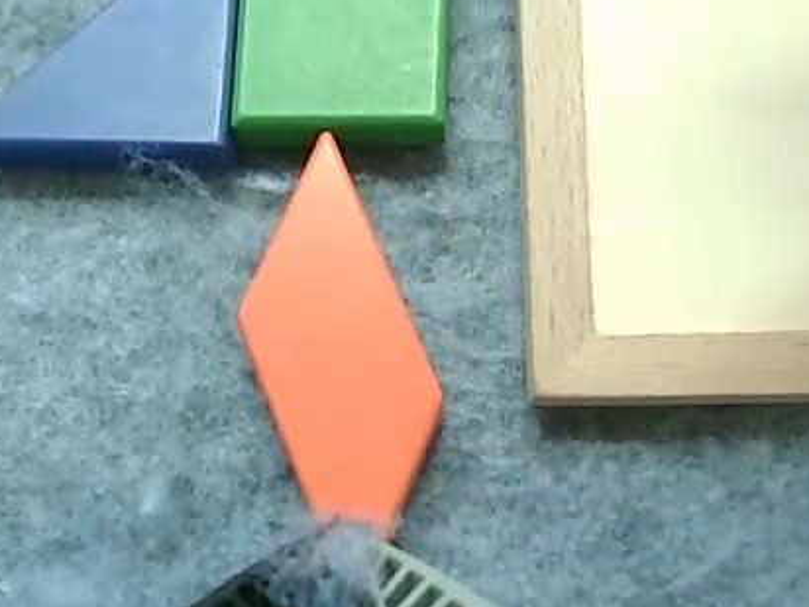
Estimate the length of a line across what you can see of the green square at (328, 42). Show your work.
Actual size ≈ 3.3 cm
Opposite edges: (238, 42), (446, 42)
Size in pixels = 446 - 238 = 208 px
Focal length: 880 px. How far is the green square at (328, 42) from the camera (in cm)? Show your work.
Depth = focal length · actual size / size in pixels = 880 · 3.3 / 208 = 14.0 cm
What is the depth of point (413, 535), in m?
0.137
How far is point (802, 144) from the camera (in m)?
0.140
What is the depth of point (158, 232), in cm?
14.8
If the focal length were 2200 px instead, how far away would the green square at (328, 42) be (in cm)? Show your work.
Depth = focal length · actual size / size in pixels = 2200 · 3.3 / 208 = 34.9 cm
